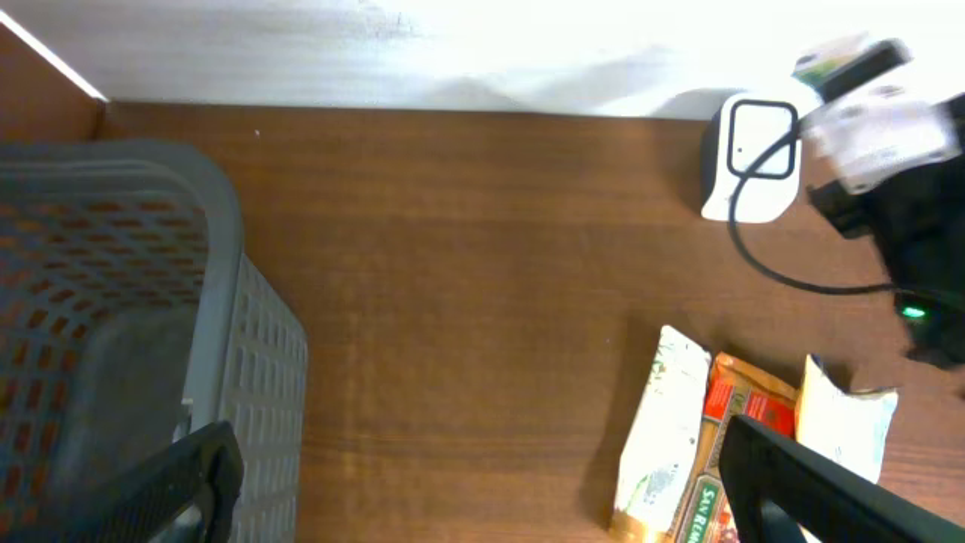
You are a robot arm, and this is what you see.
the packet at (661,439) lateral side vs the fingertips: Right.
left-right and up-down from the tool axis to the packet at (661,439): Right 17.1 centimetres / down 28.0 centimetres.
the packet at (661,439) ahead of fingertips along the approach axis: 28.3 centimetres.
